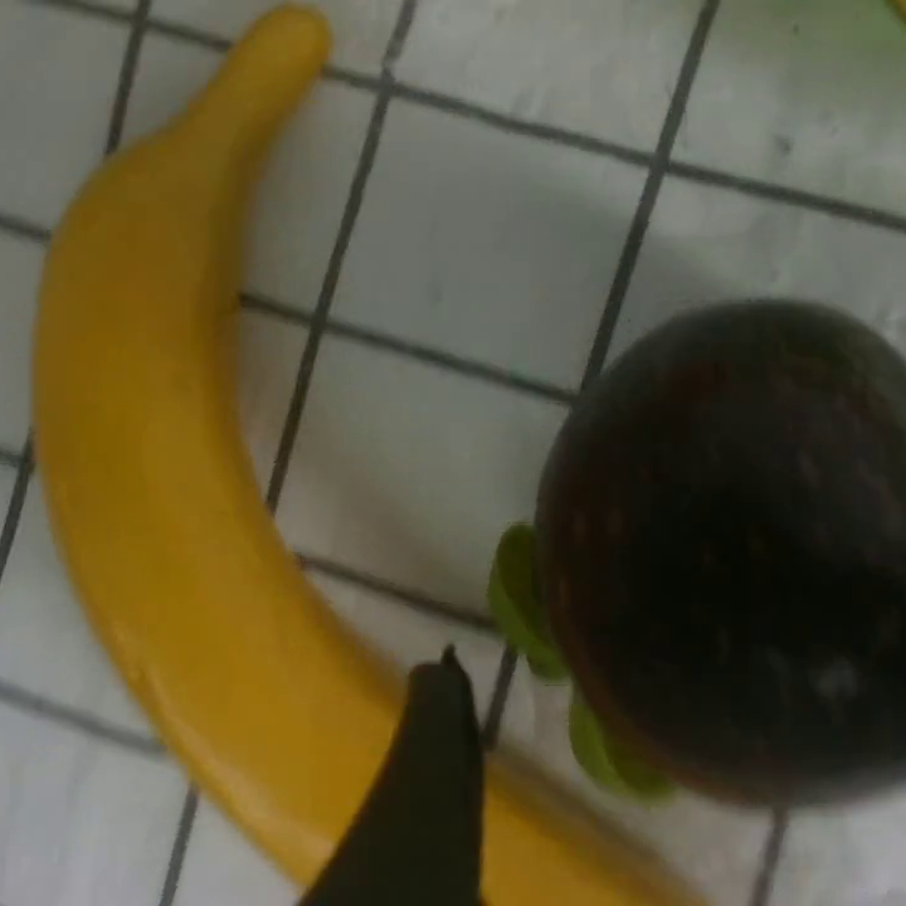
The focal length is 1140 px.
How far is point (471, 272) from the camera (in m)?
0.20
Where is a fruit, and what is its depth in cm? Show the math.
Position in the image: (784, 574)
Endpoints: (707, 310), (846, 796)
Size in the image = √((846 - 707)² + (796 - 310)²) = 505 px
Real size ≈ 6.5 cm
Depth = focal length × real size / size in the image = 1140 × 6.5 / 505 = 14.7 cm
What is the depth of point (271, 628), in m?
0.18
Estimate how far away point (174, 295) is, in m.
0.19
